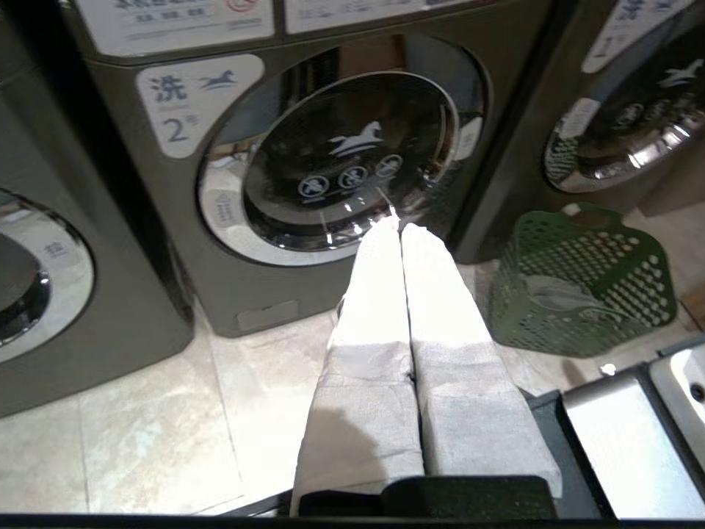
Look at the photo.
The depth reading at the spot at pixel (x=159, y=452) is 113.9 centimetres.
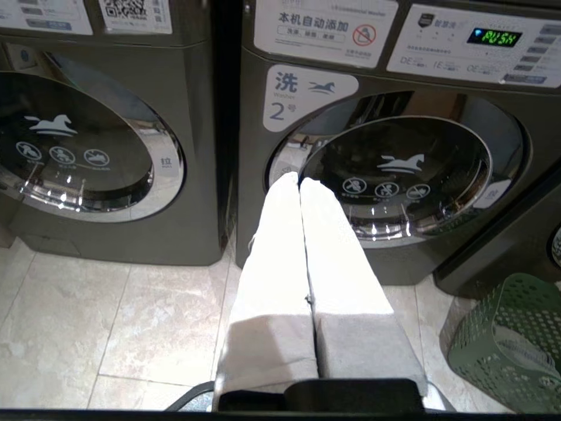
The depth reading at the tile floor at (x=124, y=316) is 119.8 centimetres.
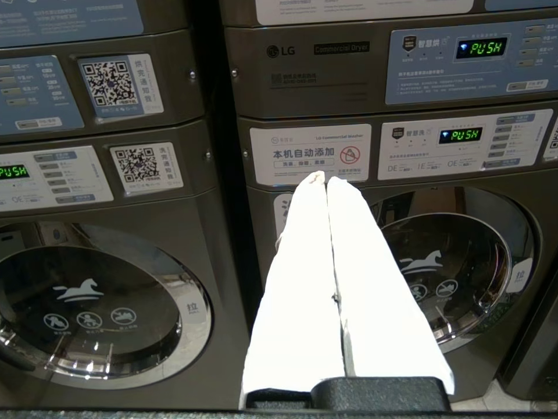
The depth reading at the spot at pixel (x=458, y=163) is 63.9 centimetres.
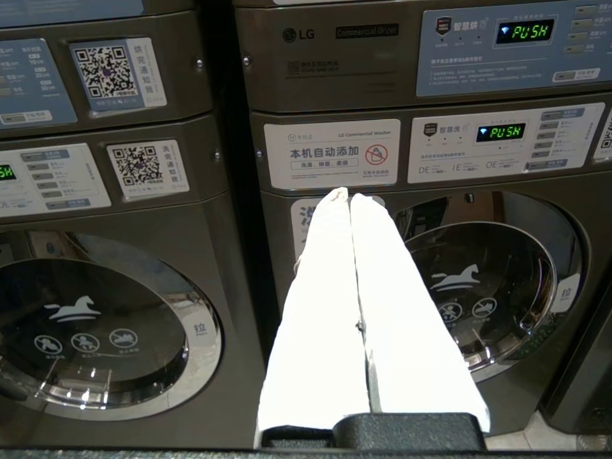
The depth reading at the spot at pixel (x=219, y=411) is 99.9 centimetres.
